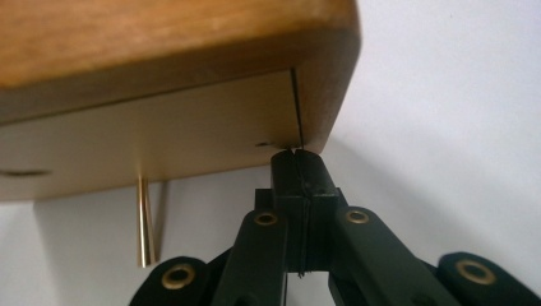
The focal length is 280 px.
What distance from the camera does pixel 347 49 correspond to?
0.044 m

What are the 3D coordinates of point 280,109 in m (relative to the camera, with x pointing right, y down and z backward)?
(0.002, -0.010, -0.062)

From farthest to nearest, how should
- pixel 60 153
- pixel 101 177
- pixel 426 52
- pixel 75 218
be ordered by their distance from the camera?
pixel 426 52
pixel 75 218
pixel 101 177
pixel 60 153

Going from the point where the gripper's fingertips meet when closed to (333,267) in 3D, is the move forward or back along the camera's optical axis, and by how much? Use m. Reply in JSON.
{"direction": "back", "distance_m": 0.039}

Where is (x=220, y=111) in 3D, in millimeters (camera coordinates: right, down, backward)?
(-11, -9, -59)

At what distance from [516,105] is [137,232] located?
205 mm

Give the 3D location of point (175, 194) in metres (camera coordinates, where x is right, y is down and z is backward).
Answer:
(-0.050, 0.022, -0.147)

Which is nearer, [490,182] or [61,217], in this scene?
[490,182]

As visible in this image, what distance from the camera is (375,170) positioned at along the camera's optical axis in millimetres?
137

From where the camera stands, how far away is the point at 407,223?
12.1cm

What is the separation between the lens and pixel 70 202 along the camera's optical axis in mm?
156

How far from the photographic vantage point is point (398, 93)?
15.9 cm

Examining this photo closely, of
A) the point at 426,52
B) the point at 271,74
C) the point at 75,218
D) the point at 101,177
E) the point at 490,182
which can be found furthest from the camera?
the point at 426,52

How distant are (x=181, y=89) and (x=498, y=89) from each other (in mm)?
174

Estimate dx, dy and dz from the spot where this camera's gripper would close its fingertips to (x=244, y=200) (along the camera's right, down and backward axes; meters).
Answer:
(-0.022, 0.018, -0.027)

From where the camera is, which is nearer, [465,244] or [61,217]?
[465,244]

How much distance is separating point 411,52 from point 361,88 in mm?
43

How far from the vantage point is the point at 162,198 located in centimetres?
14.6

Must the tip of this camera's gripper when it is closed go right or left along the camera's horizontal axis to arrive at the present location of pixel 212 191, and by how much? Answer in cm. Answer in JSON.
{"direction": "left", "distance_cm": 3.9}

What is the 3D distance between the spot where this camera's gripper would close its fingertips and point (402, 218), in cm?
5.6

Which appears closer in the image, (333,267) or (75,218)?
(333,267)

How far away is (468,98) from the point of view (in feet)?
0.491

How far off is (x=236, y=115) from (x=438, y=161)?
0.378 ft

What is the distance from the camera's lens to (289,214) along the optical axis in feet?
0.246

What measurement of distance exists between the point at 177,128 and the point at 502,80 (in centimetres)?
17.6

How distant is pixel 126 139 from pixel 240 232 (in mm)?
35

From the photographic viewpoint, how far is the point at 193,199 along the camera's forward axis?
144mm
